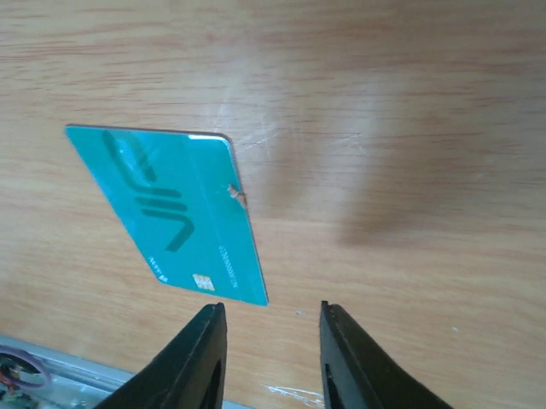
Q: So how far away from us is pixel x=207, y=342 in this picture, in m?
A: Estimated at 0.073 metres.
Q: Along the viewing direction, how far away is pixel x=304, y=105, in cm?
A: Close to 7.4 centimetres.
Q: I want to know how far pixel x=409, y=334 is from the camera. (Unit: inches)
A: I'd estimate 5.2 inches.
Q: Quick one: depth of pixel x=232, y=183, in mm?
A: About 98 millimetres from the camera.
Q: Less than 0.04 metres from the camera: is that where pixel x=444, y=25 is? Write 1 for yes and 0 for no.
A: 0
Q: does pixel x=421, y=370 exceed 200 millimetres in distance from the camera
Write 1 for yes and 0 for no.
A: 0
